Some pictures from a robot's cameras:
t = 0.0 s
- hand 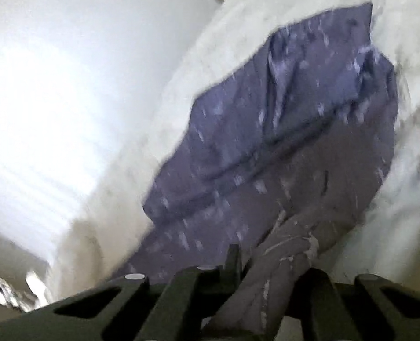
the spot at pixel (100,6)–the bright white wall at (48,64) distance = 43cm
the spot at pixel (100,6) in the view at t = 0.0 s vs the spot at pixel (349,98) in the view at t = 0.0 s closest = the spot at pixel (349,98) in the view at t = 0.0 s
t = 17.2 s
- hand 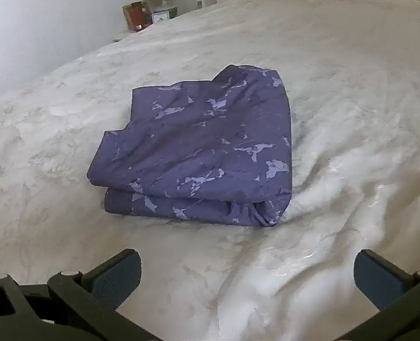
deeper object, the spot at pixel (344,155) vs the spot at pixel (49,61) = the spot at pixel (49,61)
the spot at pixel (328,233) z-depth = 30cm
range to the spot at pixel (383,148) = 41cm
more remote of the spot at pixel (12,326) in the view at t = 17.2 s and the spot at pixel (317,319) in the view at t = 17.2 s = the spot at pixel (317,319) in the view at t = 17.2 s
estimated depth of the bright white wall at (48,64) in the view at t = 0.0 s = 153cm
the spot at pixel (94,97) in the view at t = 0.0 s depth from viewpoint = 166cm
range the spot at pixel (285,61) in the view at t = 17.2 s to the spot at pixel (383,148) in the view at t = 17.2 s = 41cm
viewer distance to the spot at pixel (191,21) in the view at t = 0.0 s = 180cm
